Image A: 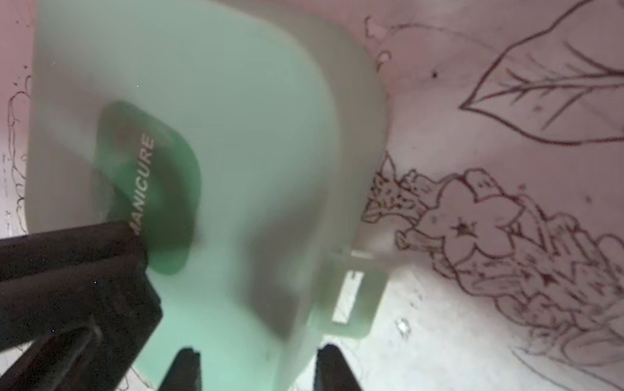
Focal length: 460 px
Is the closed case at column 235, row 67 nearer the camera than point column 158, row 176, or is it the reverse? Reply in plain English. Out of the closed case at column 235, row 67 and point column 158, row 176, closest to the camera is the closed case at column 235, row 67.
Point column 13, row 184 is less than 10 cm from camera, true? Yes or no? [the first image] no
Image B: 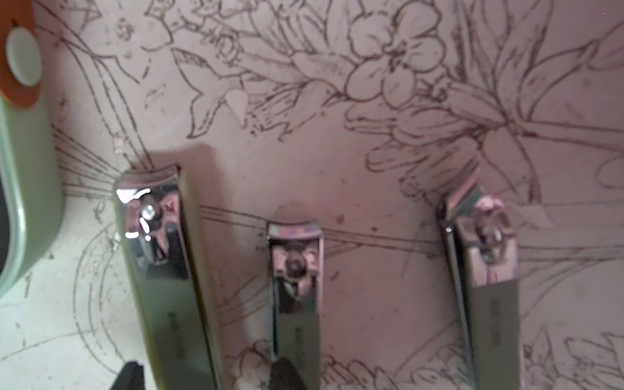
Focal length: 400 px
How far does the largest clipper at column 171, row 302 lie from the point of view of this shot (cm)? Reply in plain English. The camera sees the largest clipper at column 171, row 302 at a depth of 9.1 cm.
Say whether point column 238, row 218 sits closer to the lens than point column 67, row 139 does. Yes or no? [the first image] yes
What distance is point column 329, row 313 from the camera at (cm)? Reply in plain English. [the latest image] The camera is separated from point column 329, row 313 by 11.1 cm.
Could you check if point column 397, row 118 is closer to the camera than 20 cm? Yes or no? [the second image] yes
